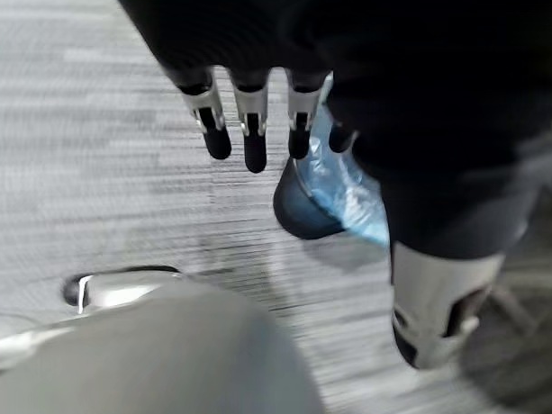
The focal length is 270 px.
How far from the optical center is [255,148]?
0.568 feet

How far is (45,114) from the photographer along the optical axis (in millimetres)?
556

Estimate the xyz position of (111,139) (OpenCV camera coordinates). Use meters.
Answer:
(-0.337, -0.137, 0.573)

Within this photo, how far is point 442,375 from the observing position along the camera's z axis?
24.80 inches

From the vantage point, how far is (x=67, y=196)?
527mm

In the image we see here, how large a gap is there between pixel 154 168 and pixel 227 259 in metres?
0.24

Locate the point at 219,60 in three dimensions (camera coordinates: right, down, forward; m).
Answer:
(-0.016, -0.041, 0.078)

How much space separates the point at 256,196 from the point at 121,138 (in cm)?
30.4

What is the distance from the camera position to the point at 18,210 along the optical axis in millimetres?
503

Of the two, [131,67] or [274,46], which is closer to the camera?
[274,46]

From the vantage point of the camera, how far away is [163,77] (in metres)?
0.64

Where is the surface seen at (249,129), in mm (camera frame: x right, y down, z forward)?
(-15, -46, 162)

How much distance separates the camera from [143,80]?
2.044 ft

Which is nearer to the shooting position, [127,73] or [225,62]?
[225,62]

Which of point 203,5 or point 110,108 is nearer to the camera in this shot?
point 203,5

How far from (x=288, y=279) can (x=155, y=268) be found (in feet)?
0.89

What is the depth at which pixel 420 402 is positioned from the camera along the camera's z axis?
1.980 ft

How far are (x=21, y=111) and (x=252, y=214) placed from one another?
497 mm

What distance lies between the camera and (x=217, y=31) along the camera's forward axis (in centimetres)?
6.7

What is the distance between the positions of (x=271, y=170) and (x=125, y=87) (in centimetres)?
36.3
